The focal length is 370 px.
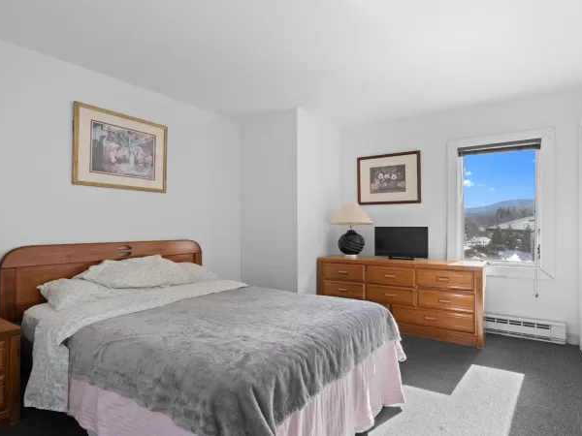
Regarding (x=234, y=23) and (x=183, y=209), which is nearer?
(x=234, y=23)

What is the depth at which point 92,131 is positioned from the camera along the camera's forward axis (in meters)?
3.15

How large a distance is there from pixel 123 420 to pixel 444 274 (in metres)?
3.12

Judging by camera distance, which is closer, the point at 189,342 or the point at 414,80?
the point at 189,342

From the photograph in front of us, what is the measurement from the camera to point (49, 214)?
2877mm

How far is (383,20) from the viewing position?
7.84 ft

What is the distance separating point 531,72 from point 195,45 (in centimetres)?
286

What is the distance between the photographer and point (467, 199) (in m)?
4.24

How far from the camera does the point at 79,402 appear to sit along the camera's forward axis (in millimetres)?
1984

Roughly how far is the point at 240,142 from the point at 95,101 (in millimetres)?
1822

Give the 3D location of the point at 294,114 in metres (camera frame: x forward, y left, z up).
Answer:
(4.20, -0.04, 1.19)

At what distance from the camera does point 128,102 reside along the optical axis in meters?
3.44

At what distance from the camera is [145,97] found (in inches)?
141

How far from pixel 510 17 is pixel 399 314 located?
285cm

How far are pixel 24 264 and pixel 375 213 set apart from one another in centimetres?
374

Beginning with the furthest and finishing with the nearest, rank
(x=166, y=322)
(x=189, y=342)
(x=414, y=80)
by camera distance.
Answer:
1. (x=414, y=80)
2. (x=166, y=322)
3. (x=189, y=342)

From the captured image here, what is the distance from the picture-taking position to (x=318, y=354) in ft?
5.79

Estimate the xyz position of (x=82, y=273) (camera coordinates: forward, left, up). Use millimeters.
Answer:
(2885, 1641, -440)

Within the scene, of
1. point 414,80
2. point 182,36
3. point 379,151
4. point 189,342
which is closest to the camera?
point 189,342

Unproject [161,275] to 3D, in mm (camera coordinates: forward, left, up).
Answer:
(3137, 1110, -495)

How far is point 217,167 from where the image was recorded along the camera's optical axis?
436 centimetres

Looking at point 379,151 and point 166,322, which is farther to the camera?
point 379,151

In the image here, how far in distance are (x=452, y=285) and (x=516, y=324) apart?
87 cm
